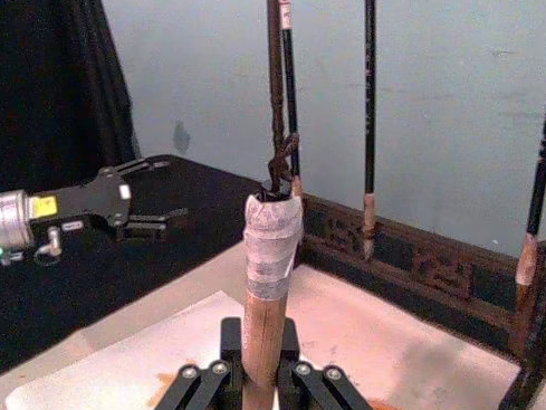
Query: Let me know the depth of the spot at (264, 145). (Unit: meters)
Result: 0.741
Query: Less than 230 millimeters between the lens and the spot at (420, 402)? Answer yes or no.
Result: no
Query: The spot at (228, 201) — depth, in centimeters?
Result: 71.2
